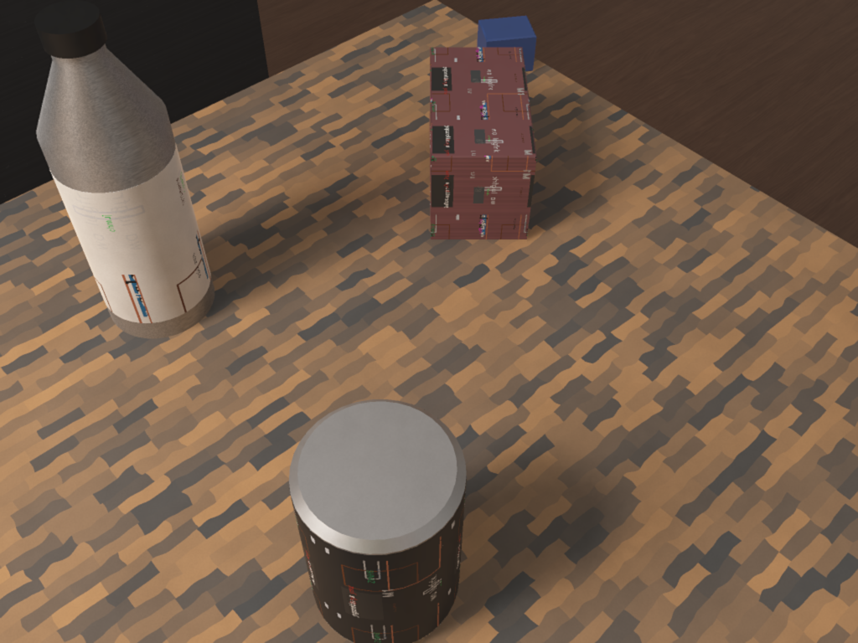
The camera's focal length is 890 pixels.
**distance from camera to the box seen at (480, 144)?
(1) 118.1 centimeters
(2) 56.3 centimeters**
2

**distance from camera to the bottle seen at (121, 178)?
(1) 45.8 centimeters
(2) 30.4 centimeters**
1

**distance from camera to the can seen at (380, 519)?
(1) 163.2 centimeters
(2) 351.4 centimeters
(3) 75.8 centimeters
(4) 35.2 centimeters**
4

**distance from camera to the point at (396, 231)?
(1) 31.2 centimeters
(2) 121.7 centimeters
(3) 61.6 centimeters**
3

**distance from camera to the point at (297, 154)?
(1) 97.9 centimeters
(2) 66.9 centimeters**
2

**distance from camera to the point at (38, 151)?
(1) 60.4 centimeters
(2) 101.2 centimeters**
2

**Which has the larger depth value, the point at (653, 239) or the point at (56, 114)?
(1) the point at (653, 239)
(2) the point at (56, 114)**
1

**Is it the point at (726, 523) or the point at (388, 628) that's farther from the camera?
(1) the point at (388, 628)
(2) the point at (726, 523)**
2

